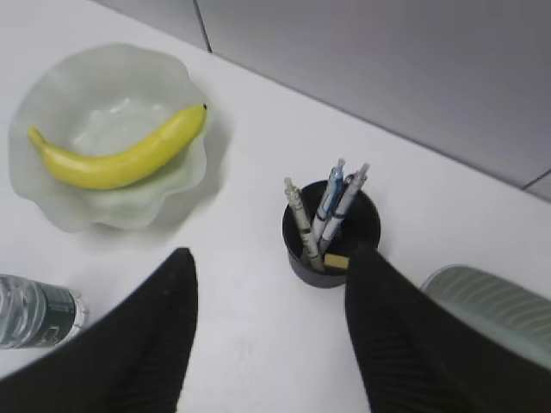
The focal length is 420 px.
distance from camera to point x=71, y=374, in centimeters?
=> 6.4 centimeters, roughly.
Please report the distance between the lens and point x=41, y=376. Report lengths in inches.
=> The camera is 2.5 inches from point x=41, y=376.
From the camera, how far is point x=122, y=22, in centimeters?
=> It's 57.1 centimeters away.
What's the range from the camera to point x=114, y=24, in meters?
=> Depth: 0.571 meters.
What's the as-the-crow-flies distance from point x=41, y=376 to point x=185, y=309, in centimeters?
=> That's roughly 4.4 centimeters.
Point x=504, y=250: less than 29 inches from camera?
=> Yes.
